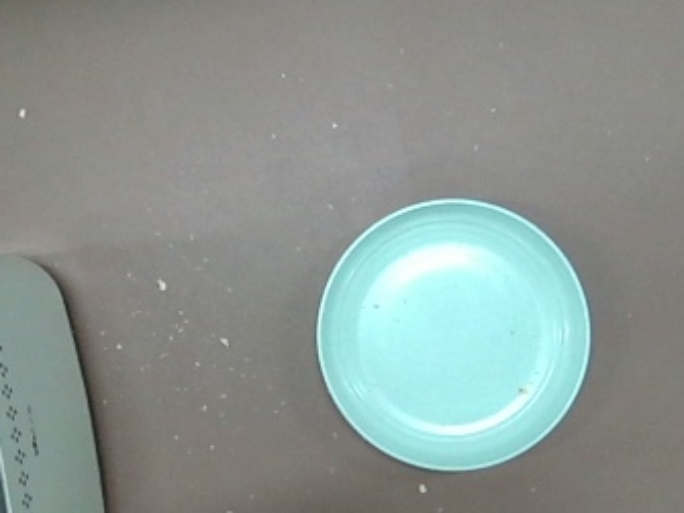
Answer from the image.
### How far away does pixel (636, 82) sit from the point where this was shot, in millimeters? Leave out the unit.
608

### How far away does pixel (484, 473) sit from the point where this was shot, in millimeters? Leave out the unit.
596

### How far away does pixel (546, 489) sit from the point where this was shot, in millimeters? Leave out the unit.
595

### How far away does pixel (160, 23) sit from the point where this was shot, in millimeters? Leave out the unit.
618

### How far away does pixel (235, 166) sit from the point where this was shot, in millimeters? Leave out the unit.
612

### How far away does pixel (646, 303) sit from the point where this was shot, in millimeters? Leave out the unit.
600

